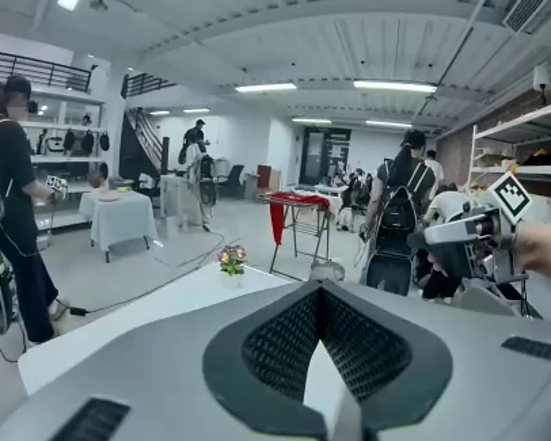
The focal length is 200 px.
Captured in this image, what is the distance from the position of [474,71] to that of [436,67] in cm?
61.9

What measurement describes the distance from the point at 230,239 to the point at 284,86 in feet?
8.812

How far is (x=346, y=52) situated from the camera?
7.174ft

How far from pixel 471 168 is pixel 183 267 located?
3.682m

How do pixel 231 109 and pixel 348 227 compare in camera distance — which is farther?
pixel 231 109

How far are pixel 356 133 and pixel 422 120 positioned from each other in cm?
162.9

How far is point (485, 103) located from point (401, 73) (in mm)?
1777

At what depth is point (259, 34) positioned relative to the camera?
6.923ft

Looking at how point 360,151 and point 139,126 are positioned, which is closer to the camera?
point 360,151

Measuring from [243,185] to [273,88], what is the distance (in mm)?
2815

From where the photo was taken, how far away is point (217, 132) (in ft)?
16.574

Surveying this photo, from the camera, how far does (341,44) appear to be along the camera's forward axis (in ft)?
6.659

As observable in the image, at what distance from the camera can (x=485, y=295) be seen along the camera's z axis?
2.203 feet

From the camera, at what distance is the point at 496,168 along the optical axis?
1272 millimetres

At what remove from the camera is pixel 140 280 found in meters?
1.978

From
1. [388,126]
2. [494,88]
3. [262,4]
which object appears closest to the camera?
[262,4]

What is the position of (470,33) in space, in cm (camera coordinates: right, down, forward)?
(202.6, -194.4, 98.0)

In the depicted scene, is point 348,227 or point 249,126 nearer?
point 348,227

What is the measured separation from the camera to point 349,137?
4079 millimetres

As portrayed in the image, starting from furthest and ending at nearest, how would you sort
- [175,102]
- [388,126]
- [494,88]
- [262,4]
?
1. [175,102]
2. [388,126]
3. [494,88]
4. [262,4]

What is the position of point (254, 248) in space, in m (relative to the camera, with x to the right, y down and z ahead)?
(-0.297, 0.402, 2.960)

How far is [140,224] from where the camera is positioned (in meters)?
2.358

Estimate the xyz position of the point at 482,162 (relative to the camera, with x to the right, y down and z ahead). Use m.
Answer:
(2.323, -0.564, 1.537)
